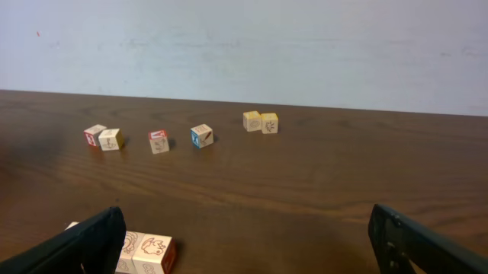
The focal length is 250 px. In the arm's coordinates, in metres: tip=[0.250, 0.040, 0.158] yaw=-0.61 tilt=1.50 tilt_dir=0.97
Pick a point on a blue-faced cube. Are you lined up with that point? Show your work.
Blue-faced cube: pixel (202, 132)
Going straight down, the gripper lands: below the picture
Gap right in the picture ≈ -0.078 m
Gap up in the picture ≈ 0.314 m
Picture right, in the arm's axes = (cos(yaw), sin(yaw)) = (cos(-0.61), sin(-0.61)) = (0.820, -0.573)
Picture up, in the arm's axes = (-sin(yaw), cos(yaw)) = (0.573, 0.820)
Move = gap right × picture right + gap up × picture up = -0.078 × (0.820, -0.573) + 0.314 × (0.573, 0.820) = (0.116, 0.302) m
New position = tip + move = (0.250, 0.040) + (0.116, 0.302) = (0.366, 0.342) m
Distance to move = √(0.116² + 0.302²) = 0.324 m
Lined up (within 0.02 m)? 0.324 ≥ 0.02, so no
